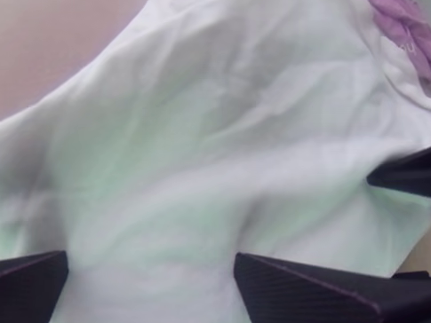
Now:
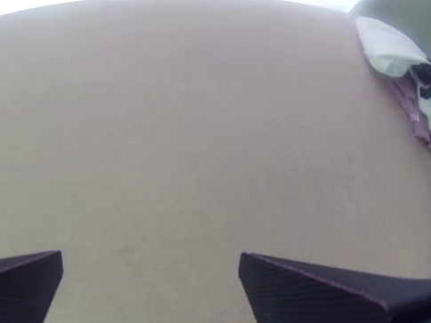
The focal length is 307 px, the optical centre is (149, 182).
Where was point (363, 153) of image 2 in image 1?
hidden
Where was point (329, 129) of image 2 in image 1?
hidden
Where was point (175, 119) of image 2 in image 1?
out of view
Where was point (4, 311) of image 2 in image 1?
on the gripper
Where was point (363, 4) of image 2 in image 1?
out of view
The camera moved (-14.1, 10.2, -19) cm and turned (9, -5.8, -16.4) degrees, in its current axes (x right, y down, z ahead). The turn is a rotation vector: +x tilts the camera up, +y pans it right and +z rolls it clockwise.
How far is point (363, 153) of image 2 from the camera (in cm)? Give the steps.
Same point in image 1: hidden, so can't triangulate
Estimated depth ≈ 36.0 cm
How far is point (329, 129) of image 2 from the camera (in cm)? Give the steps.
Same point in image 1: hidden, so can't triangulate
Estimated depth ≈ 35.6 cm
